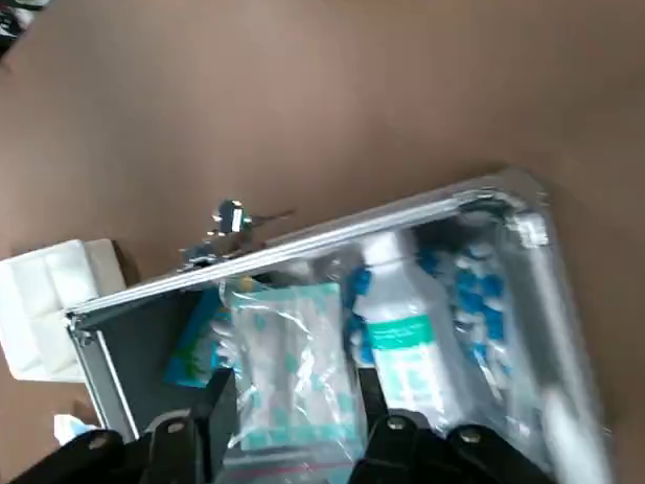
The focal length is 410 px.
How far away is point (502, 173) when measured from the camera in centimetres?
21.7

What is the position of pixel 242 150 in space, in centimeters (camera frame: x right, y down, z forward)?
(-5.9, -6.8, 29.6)

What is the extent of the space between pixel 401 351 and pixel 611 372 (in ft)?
0.38

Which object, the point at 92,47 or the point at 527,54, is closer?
the point at 527,54

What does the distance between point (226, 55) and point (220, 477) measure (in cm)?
29.1

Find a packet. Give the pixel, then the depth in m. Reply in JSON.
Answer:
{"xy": [288, 375], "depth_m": 0.228}

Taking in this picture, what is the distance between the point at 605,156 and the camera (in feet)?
0.64

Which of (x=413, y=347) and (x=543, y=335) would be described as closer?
(x=543, y=335)

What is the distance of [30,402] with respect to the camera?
55.8cm

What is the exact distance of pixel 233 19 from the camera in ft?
0.91

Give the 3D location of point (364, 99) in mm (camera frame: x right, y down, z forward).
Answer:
(25, -87, 246)

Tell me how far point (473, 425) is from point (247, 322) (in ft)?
0.51

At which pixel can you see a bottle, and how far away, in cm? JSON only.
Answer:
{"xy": [399, 340], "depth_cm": 19.7}

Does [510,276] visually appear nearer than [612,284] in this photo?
Yes

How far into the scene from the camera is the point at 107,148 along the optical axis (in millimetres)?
368

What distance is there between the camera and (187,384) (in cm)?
26.5

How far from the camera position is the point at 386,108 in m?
0.24

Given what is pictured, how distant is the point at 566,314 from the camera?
4.48 inches

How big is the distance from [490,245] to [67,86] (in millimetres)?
399
